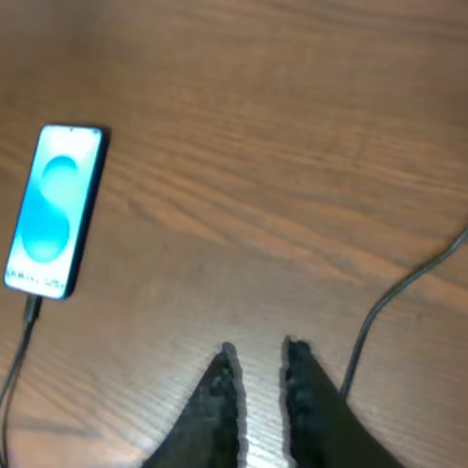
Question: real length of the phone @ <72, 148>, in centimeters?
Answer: 15.7

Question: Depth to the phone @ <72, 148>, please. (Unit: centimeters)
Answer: 38.6

